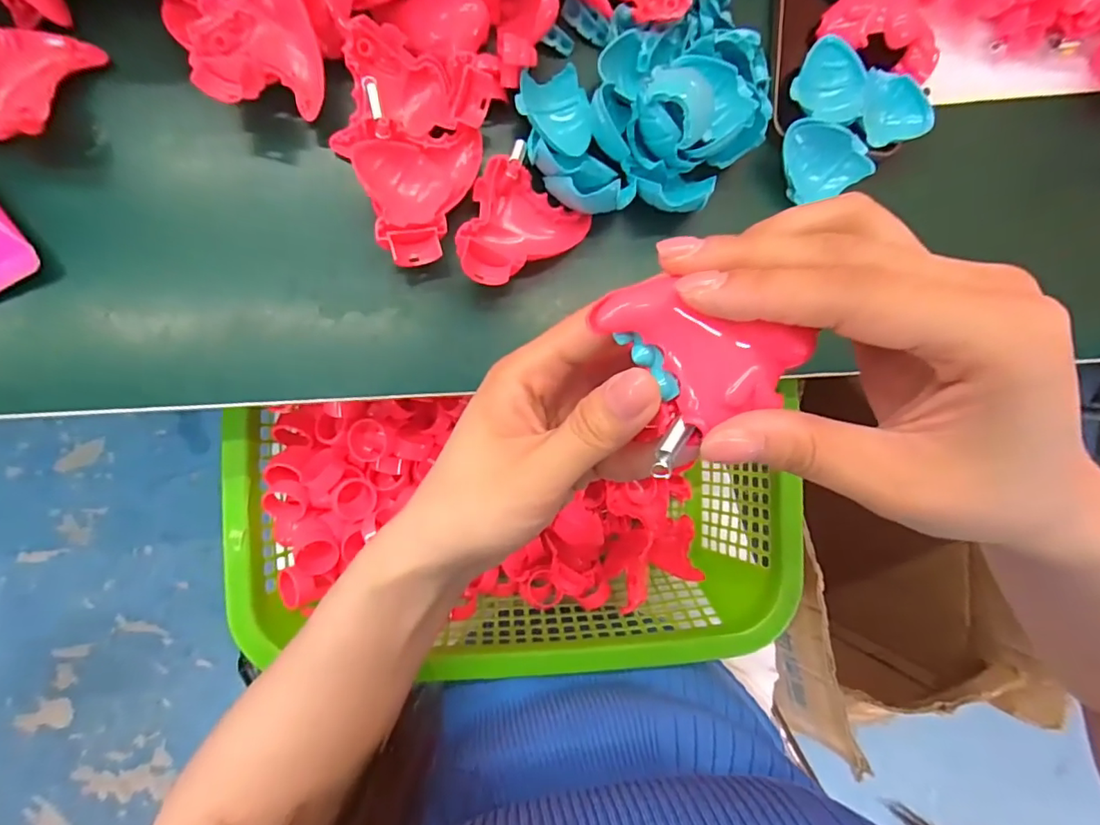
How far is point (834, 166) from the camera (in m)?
0.271
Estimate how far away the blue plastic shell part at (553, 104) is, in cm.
26.5
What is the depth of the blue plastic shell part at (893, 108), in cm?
28.5
